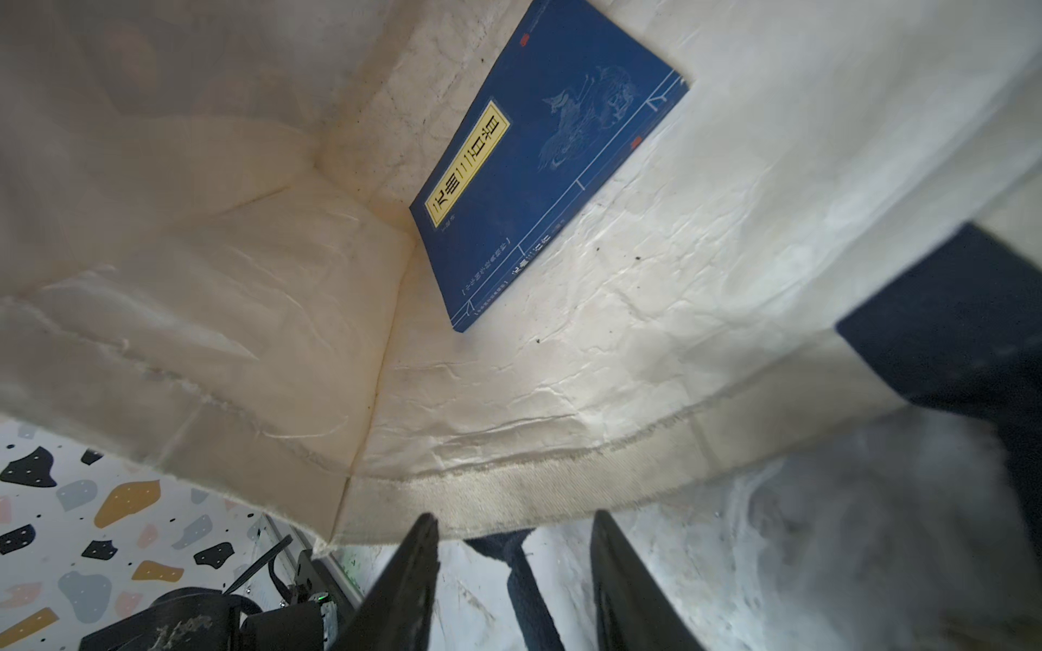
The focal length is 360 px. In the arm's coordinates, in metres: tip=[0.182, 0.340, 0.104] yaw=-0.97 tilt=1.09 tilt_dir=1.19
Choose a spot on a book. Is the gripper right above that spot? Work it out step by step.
Book: pixel (541, 168)
Going straight down, the gripper lands at: (667, 512)
Offset right in the image ≈ -0.027 m
Offset up in the image ≈ 0.157 m
Image right, in the arm's axes = (cos(yaw), sin(yaw)) = (cos(-0.97), sin(-0.97)) = (0.565, -0.825)
Image up, in the arm's axes = (-sin(yaw), cos(yaw)) = (0.825, 0.565)
Move = offset right · image right + offset up · image up = -0.027 · (0.565, -0.825) + 0.157 · (0.825, 0.565) = (0.114, 0.111) m
New position = tip + move = (0.182, 0.340) + (0.114, 0.111) = (0.296, 0.451) m
Length of the move = √(0.114² + 0.111²) = 0.159 m
Lined up (within 0.02 m)? 0.159 ≥ 0.02, so no
